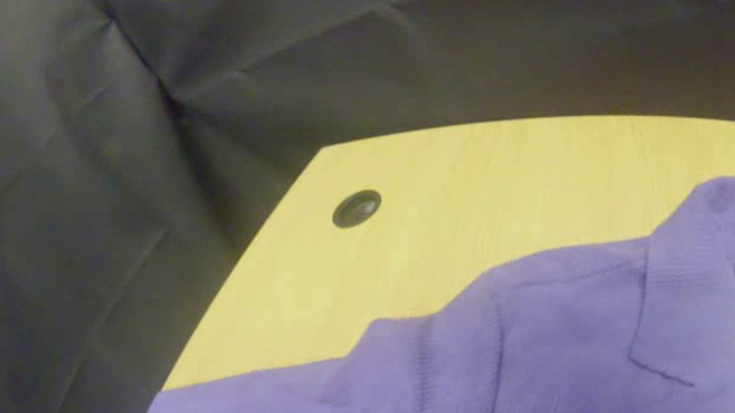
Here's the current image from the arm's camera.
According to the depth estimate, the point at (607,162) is 28.3 cm from the camera.
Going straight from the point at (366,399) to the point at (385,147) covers 34.2 cm.
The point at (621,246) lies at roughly 19.4 cm from the camera.
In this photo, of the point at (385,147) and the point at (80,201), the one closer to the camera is the point at (385,147).
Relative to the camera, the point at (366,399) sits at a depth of 18.7 cm.
